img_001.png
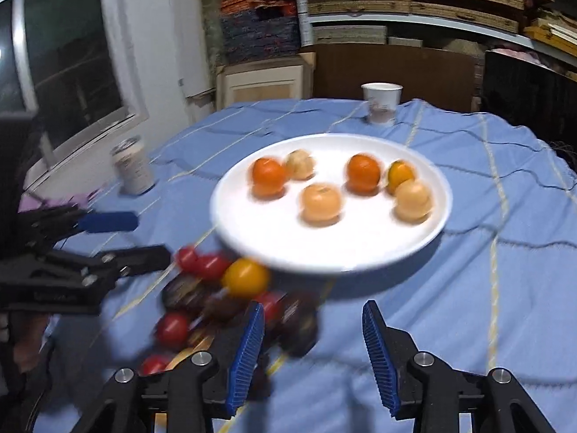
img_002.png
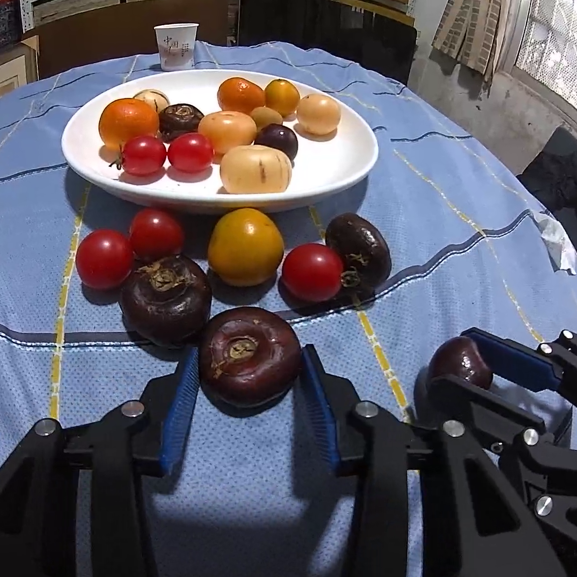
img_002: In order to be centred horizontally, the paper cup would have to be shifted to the right.
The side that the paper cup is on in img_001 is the right.
